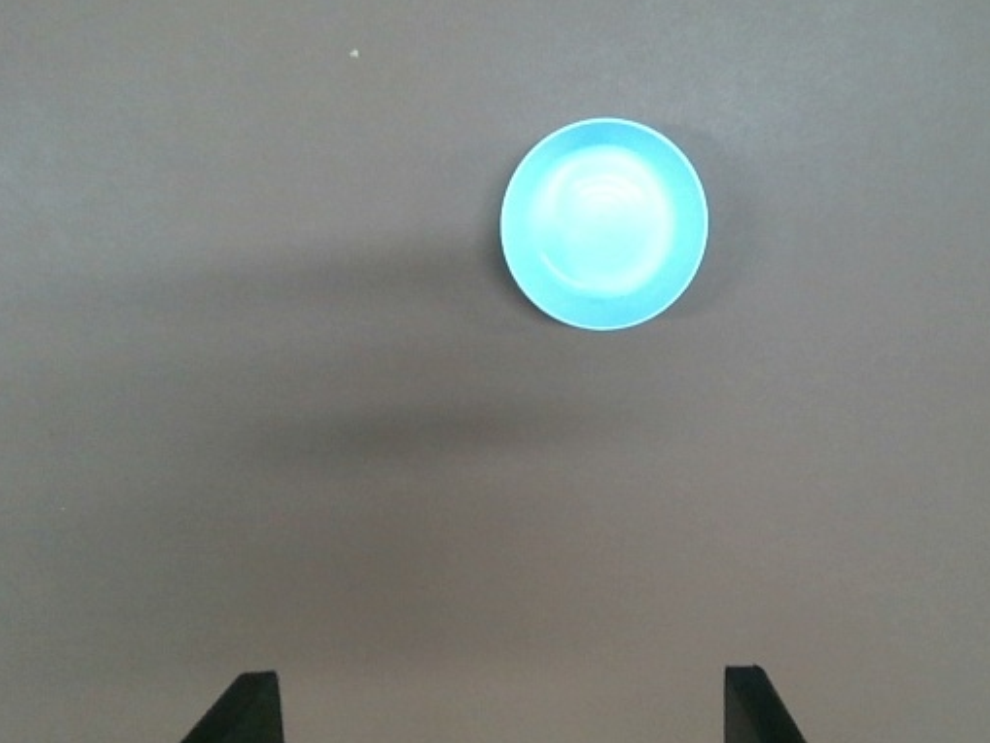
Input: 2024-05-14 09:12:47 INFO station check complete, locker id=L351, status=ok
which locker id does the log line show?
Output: the log line shows locker id L351.
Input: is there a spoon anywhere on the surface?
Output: no, there's no spoon in view.
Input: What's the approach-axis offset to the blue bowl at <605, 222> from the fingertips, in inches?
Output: 12.9 inches ahead.
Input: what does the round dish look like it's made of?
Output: probably plastic or glazed ceramic
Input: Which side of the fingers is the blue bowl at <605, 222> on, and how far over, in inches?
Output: It's 1.9 inches right.
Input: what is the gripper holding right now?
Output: nothing, it's empty
